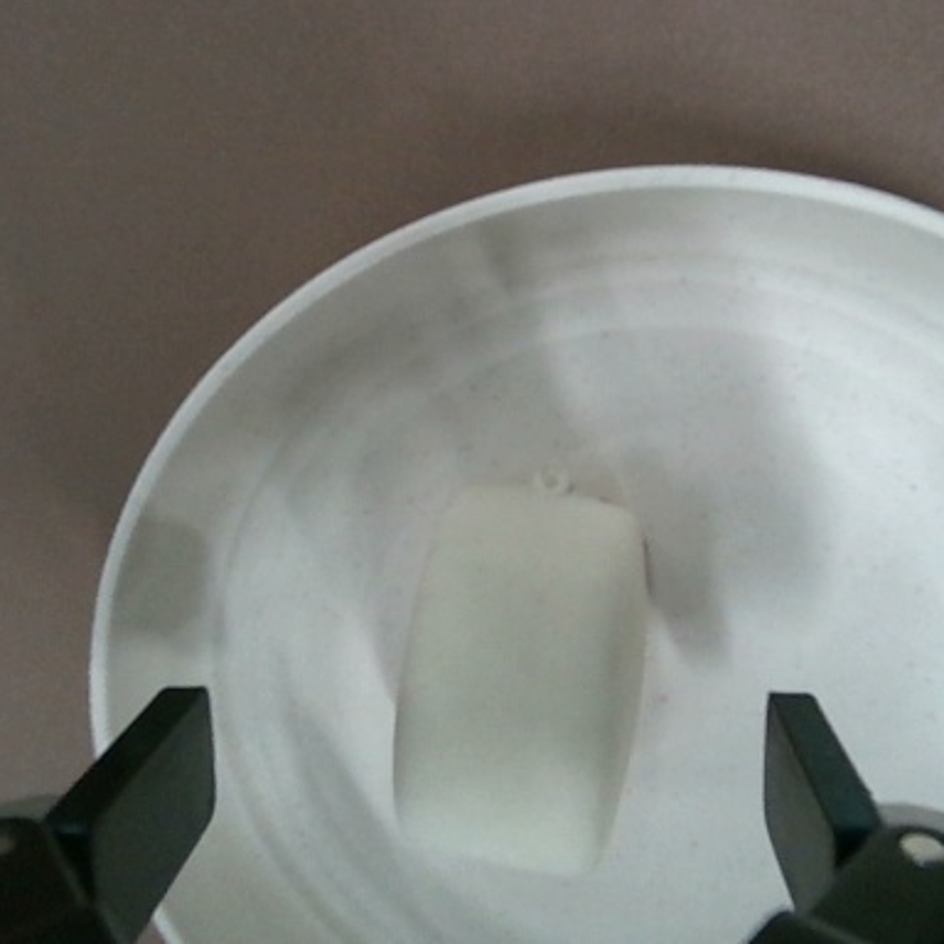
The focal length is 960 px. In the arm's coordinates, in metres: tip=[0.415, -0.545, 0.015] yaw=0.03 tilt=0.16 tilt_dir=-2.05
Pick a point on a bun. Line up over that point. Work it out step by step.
Bun: pixel (519, 709)
Where the gripper would land: (488, 749)
Gap right in the image ≈ 0.007 m
Gap up in the image ≈ 0.016 m
Image right, in the arm's axes = (cos(yaw), sin(yaw)) = (cos(0.03), sin(0.03)) = (1.000, 0.030)
Image up, in the arm's axes = (-sin(yaw), cos(yaw)) = (-0.030, 1.000)
Move = gap right × image right + gap up × image up = 0.007 × (1.000, 0.030) + 0.016 × (-0.030, 1.000) = (0.007, 0.016) m
Target = tip + move = (0.415, -0.545) + (0.007, 0.016) = (0.422, -0.529) m
Distance to move = √(0.007² + 0.016²) = 0.017 m
Lined up already (within 0.02 m)? 0.017 < 0.02, so yes
